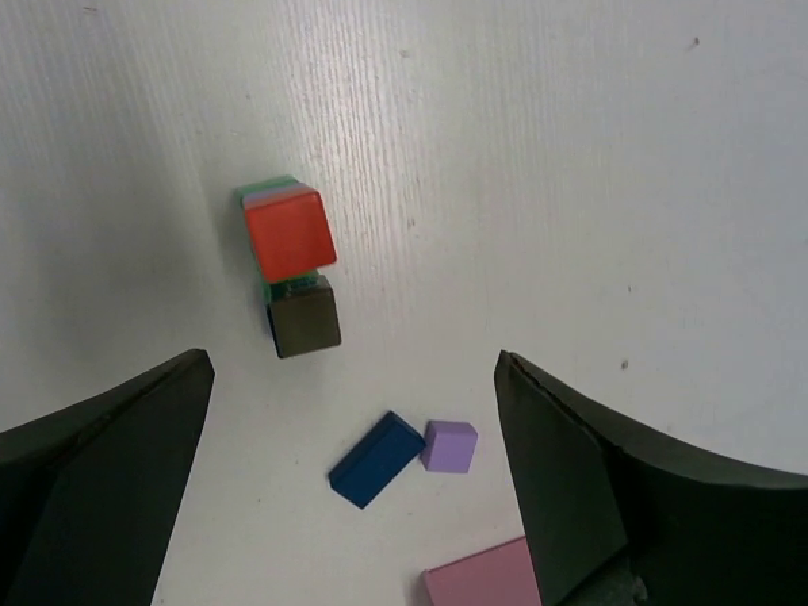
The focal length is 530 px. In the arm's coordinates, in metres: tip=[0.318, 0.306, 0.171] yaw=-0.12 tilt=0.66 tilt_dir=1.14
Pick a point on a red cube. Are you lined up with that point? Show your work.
Red cube: pixel (288, 231)
Spot straight below the gripper: (311, 283)
Offset right in the picture ≈ -0.012 m
Offset up in the picture ≈ 0.029 m
Picture right, in the arm's axes = (cos(yaw), sin(yaw)) = (cos(-0.12), sin(-0.12)) = (0.993, -0.120)
Picture up, in the arm's axes = (-sin(yaw), cos(yaw)) = (0.120, 0.993)
Move = offset right * picture right + offset up * picture up = -0.012 * (0.993, -0.120) + 0.029 * (0.120, 0.993) = (-0.008, 0.030) m
New position = tip + move = (0.318, 0.306) + (-0.008, 0.030) = (0.310, 0.336) m
Length of the move = sqrt((-0.008)^2 + 0.030^2) = 0.031 m
Lined up (within 0.02 m)? 0.031 >= 0.02, so no
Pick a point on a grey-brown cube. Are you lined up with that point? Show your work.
Grey-brown cube: pixel (306, 318)
Spot straight below the gripper: (311, 283)
Offset right in the picture ≈ -0.002 m
Offset up in the picture ≈ -0.015 m
Picture right, in the arm's axes = (cos(yaw), sin(yaw)) = (cos(-0.12), sin(-0.12)) = (0.993, -0.120)
Picture up, in the arm's axes = (-sin(yaw), cos(yaw)) = (0.120, 0.993)
Move = offset right * picture right + offset up * picture up = -0.002 * (0.993, -0.120) + (-0.015) * (0.120, 0.993) = (-0.004, -0.015) m
New position = tip + move = (0.318, 0.306) + (-0.004, -0.015) = (0.314, 0.291) m
Length of the move = sqrt((-0.004)^2 + (-0.015)^2) = 0.016 m
Lined up (within 0.02 m)? 0.016 < 0.02, so yes
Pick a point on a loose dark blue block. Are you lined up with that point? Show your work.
Loose dark blue block: pixel (375, 460)
Spot straight below the gripper: (311, 283)
Offset right in the picture ≈ 0.042 m
Offset up in the picture ≈ -0.125 m
Picture right, in the arm's axes = (cos(yaw), sin(yaw)) = (cos(-0.12), sin(-0.12)) = (0.993, -0.120)
Picture up, in the arm's axes = (-sin(yaw), cos(yaw)) = (0.120, 0.993)
Move = offset right * picture right + offset up * picture up = 0.042 * (0.993, -0.120) + (-0.125) * (0.120, 0.993) = (0.027, -0.129) m
New position = tip + move = (0.318, 0.306) + (0.027, -0.129) = (0.345, 0.177) m
Length of the move = sqrt(0.027^2 + (-0.129)^2) = 0.132 m
Lined up (within 0.02 m)? 0.132 >= 0.02, so no
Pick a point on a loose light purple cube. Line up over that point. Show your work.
Loose light purple cube: pixel (450, 447)
Spot straight below the gripper: (311, 283)
Offset right in the picture ≈ 0.091 m
Offset up in the picture ≈ -0.121 m
Picture right, in the arm's axes = (cos(yaw), sin(yaw)) = (cos(-0.12), sin(-0.12)) = (0.993, -0.120)
Picture up, in the arm's axes = (-sin(yaw), cos(yaw)) = (0.120, 0.993)
Move = offset right * picture right + offset up * picture up = 0.091 * (0.993, -0.120) + (-0.121) * (0.120, 0.993) = (0.076, -0.131) m
New position = tip + move = (0.318, 0.306) + (0.076, -0.131) = (0.394, 0.175) m
Length of the move = sqrt(0.076^2 + (-0.131)^2) = 0.151 m
Lined up already (within 0.02 m)? 0.151 >= 0.02, so no
